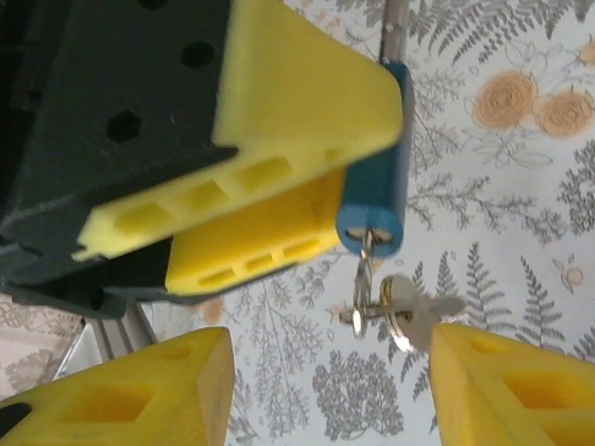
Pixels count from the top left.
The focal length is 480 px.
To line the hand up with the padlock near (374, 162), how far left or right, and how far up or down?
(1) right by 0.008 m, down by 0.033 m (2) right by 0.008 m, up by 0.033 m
(2) right by 0.008 m, up by 0.033 m
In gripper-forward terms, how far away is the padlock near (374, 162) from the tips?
0.016 m
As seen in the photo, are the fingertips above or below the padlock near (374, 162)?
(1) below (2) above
(1) below
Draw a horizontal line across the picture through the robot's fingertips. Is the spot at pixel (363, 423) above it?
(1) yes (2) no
(2) no
